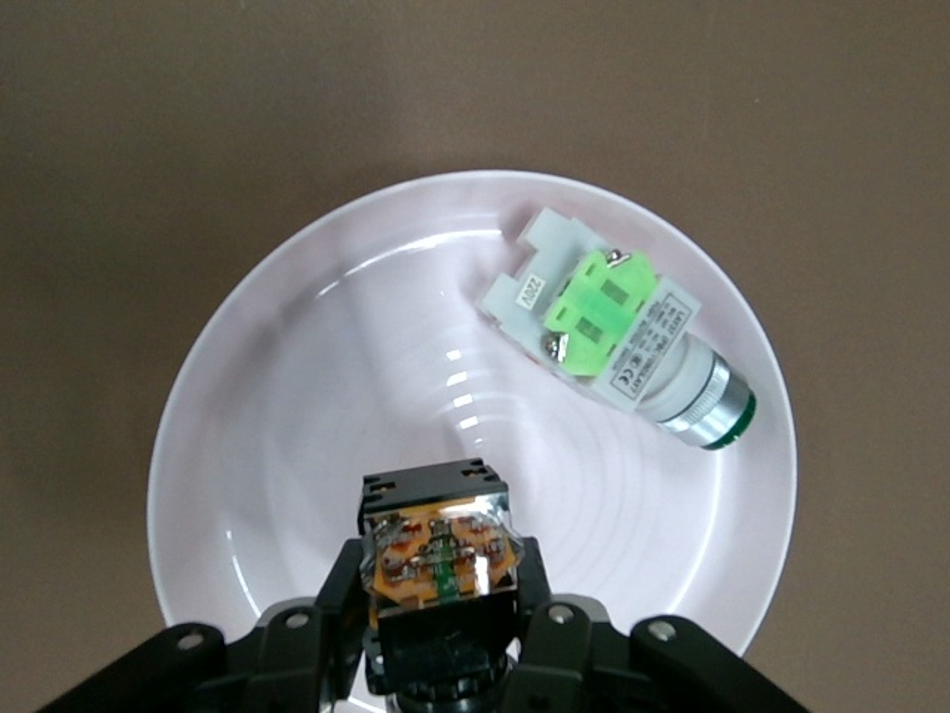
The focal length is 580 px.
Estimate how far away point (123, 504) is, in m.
0.16
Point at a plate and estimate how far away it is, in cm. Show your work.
Position in the image: (351, 363)
Edges: (169, 399), (791, 415)
Apparent size = sqrt((791 - 169)^2 + (415 - 399)^2) = 622 px
Physical size ≈ 17.5 cm
Distance = focal length * physical size / apparent size = 580 * 17.5 / 622 = 16.3 cm
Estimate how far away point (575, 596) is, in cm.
13.9
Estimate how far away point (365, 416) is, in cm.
16.6
